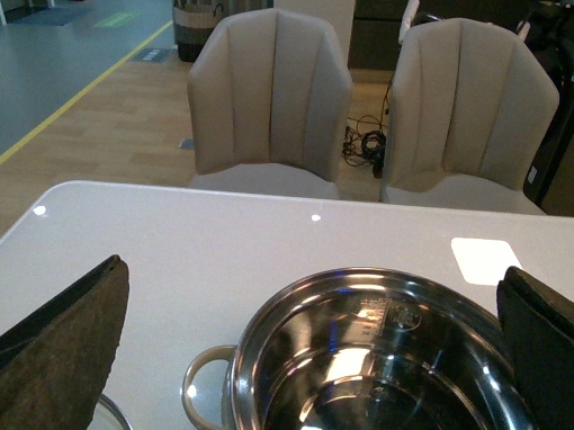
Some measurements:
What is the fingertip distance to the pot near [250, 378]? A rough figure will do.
About 263 millimetres from the pot near [250, 378].

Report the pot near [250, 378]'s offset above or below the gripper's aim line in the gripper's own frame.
Shift 224 millimetres down.

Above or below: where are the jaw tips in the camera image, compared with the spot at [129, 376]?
The jaw tips appear above the spot at [129, 376] in the camera image.

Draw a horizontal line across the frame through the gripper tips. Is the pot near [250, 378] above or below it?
In the frame, the pot near [250, 378] is below the gripper tips.

